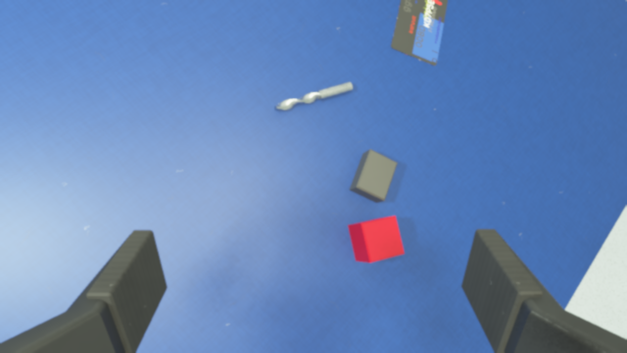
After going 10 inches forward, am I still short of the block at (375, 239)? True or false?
false

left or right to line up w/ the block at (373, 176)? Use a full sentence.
From the hand's current position, the block at (373, 176) is to the right.

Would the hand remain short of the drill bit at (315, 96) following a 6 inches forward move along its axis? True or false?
true

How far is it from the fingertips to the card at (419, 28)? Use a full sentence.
From the end effector fingertips to the card at (419, 28) it is 13.5 inches.

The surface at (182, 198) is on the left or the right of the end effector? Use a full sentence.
The lateral correction needed for the surface at (182, 198) is to the left.

